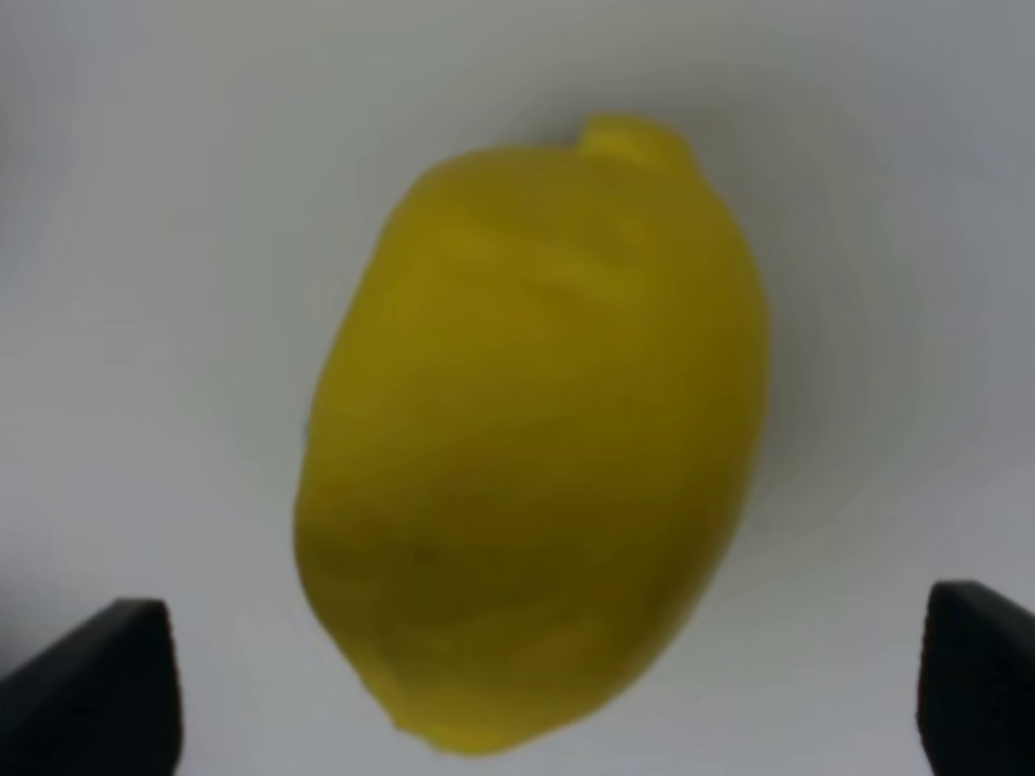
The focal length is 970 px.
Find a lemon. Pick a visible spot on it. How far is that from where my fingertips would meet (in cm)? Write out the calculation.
Where the fingertips would meet: at (553, 644), depth ≈ 12.0 cm
Lemon: at (528, 437), depth ≈ 11.5 cm
Forward = object depth - fingertip depth = 11.5 - 12.0 = -0.5 cm
Right of the fingertips ≈ -0.3 cm
Down from the fingertips ≈ -2.6 cm
Total distance = sqrt(forward^2 + right^2 + down^2) = sqrt((-0.5)^2 + (-0.3)^2 + (-2.6)^2) = 2.7 cm
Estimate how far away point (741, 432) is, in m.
0.124
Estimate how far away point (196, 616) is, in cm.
18.3
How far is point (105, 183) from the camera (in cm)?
17.3
